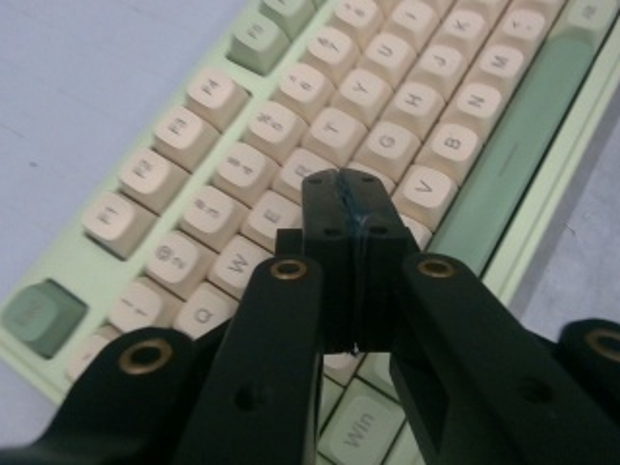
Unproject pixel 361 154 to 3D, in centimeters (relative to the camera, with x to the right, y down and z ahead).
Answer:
(1.7, -2.7, 14.3)

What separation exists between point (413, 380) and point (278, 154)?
9.2cm

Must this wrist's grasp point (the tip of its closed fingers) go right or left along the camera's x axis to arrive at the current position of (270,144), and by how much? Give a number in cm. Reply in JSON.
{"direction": "left", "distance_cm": 2.0}

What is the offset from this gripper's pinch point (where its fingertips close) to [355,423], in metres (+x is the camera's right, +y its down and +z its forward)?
(0.006, 0.057, 0.007)

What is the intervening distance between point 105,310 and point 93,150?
0.095 m

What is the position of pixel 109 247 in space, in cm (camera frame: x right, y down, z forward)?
(-6.7, 0.5, 14.1)

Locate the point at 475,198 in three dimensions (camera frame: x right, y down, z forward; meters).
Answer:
(0.053, -0.011, 0.133)

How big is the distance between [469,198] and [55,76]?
214 mm

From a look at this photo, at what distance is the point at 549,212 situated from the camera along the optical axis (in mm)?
136

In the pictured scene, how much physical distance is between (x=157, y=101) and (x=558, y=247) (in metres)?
0.185

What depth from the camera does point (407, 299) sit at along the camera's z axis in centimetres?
7.6

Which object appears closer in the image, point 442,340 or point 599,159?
point 442,340

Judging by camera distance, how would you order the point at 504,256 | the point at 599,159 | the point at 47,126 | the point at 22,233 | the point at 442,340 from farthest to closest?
the point at 47,126 > the point at 22,233 > the point at 599,159 > the point at 504,256 > the point at 442,340

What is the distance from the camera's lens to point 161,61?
0.695 feet

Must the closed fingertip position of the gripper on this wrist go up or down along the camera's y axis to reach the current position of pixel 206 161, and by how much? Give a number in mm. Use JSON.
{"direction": "up", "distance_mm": 21}

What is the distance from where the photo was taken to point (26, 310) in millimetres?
129

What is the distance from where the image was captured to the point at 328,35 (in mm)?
156

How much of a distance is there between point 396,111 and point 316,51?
0.123ft

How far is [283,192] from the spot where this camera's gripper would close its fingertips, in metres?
0.038

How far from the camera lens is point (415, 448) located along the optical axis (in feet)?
0.381

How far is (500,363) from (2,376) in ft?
0.608

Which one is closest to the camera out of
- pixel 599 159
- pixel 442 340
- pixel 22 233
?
pixel 442 340

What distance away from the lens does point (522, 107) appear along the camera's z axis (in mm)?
141

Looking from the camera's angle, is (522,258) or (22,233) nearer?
(522,258)

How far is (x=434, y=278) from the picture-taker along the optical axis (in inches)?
2.97

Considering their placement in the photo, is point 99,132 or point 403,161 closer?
point 403,161

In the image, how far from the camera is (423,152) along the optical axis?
141 mm
